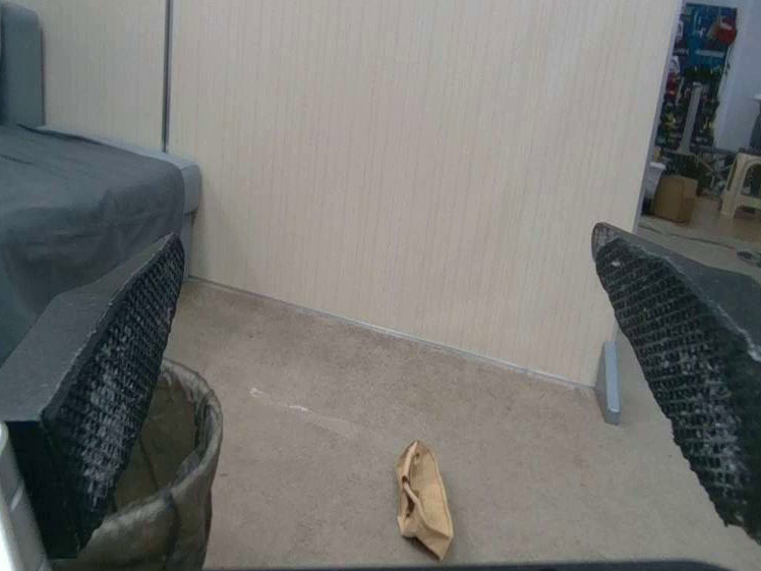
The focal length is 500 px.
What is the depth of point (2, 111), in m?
1.43
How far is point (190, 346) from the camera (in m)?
1.20
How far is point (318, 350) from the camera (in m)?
1.27
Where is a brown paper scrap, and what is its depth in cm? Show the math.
Position in the image: (425, 498)
Edge pixels: (397, 506), (447, 496)
Size in pixels = sqrt((447 - 397)^2 + (506 - 496)^2) = 51 px
Real size ≈ 8.4 cm
Depth = focal length * real size / size in pixels = 500 * 8.4 / 51 = 82.4 cm
